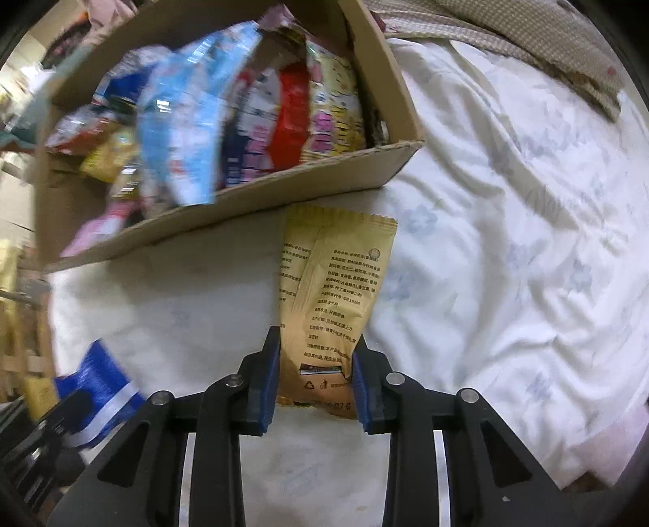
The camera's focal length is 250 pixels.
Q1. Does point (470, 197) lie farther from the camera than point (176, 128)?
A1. yes

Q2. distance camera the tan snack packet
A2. 110 mm

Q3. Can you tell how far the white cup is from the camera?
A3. I can't tell, because I don't see any white cup.

